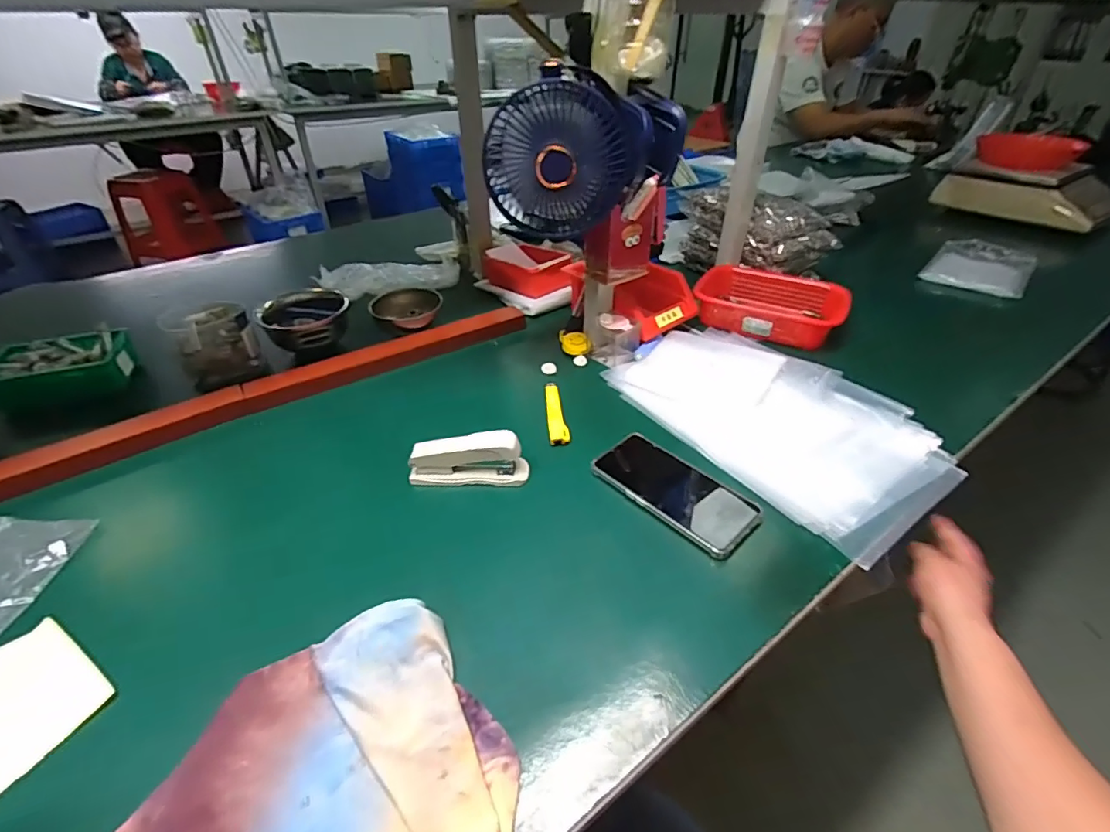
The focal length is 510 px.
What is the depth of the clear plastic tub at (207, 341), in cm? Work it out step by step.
Edges: (199, 305), (229, 385)
True size across the line of sight ~ 11.9 cm
Size in the image = sqrt((229 - 199)**2 + (385 - 305)**2) = 85 px
Depth = focal length * true size / size in the image = 510 * 11.9 / 85 = 71.4 cm
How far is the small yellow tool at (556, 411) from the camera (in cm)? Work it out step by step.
Edges: (553, 383), (561, 445)
True size across the line of sight ~ 7.8 cm
Size in the image = sqrt((561 - 553)**2 + (445 - 383)**2) = 63 px
Depth = focal length * true size / size in the image = 510 * 7.8 / 63 = 63.1 cm
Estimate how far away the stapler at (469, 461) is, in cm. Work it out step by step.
Edges: (408, 462), (528, 463)
True size across the line of sight ~ 12.8 cm
Size in the image = sqrt((528 - 408)**2 + (463 - 462)**2) = 120 px
Depth = focal length * true size / size in the image = 510 * 12.8 / 120 = 54.4 cm
